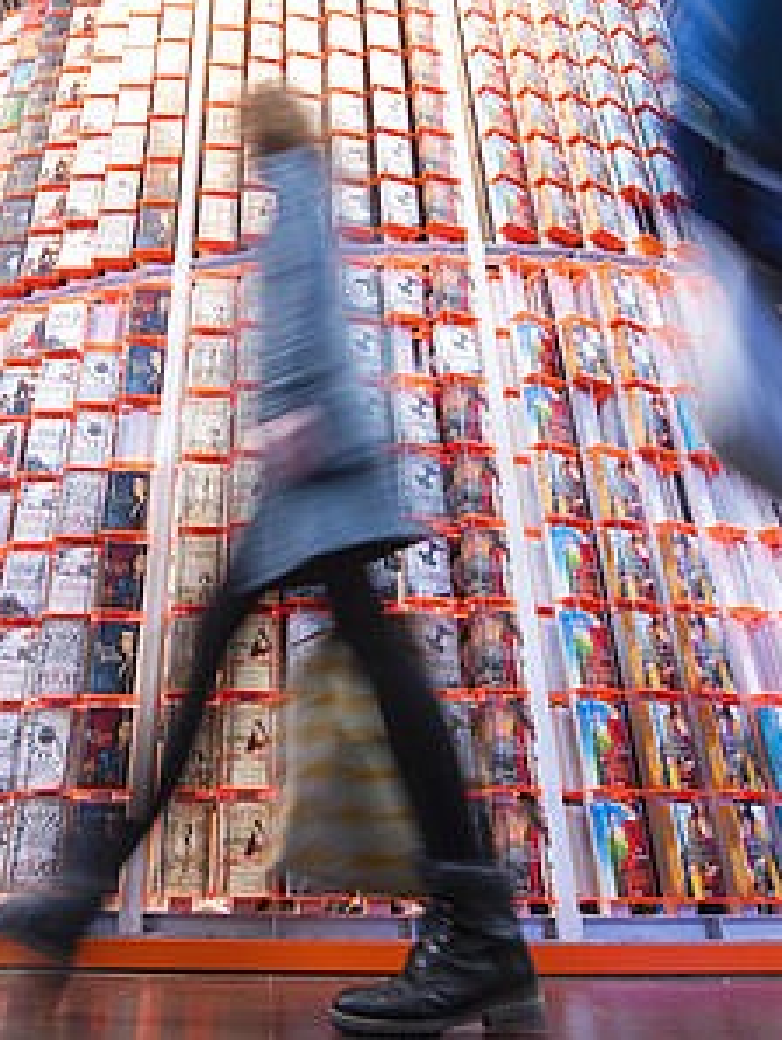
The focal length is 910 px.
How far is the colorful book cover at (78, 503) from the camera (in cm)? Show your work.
Opposite edges: (80, 471), (80, 536)
True span ≈ 21.1 cm
Span in pixels = 536 − 471 = 65 px
Distance from the camera = focal length × true span ÷ span in pixels = 910 × 21.1 ÷ 65 = 295.4 cm
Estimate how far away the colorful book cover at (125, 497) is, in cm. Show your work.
Opposite edges: (125, 471), (125, 530)
True span ≈ 19.2 cm
Span in pixels = 530 − 471 = 59 px
Distance from the camera = focal length × true span ÷ span in pixels = 910 × 19.2 ÷ 59 = 296.1 cm
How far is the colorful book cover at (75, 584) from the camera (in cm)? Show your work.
Opposite edges: (72, 546), (72, 614)
True span ≈ 21.2 cm
Span in pixels = 614 − 546 = 68 px
Distance from the camera = focal length × true span ÷ span in pixels = 910 × 21.2 ÷ 68 = 283.7 cm
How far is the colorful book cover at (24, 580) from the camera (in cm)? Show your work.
Opposite edges: (24, 550), (24, 617)
True span ≈ 21.4 cm
Span in pixels = 617 − 550 = 67 px
Distance from the camera = focal length × true span ÷ span in pixels = 910 × 21.4 ÷ 67 = 290.7 cm
